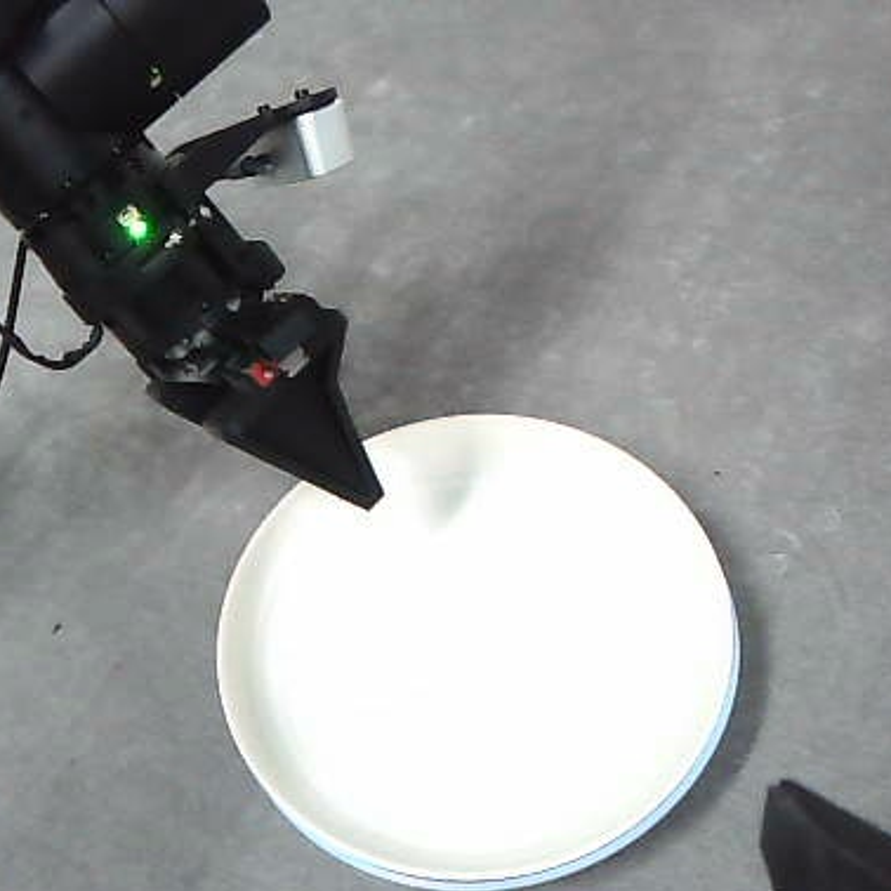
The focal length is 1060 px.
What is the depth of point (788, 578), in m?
0.436
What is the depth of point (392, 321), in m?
0.571
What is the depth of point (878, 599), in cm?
42.1
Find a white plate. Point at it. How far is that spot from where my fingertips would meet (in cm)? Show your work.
Where the fingertips would meet: pixel (381, 817), depth: about 12.3 cm
White plate: pixel (477, 672), depth: about 43.8 cm
Forward = object depth - fingertip depth = 43.8 - 12.3 = 31.5 cm
Right of the fingertips: about 4.2 cm
Down from the fingertips: about 1.6 cm
Distance = sqrt(forward^2 + right^2 + down^2) = sqrt(31.5^2 + 4.2^2 + 1.6^2) = 31.8 cm
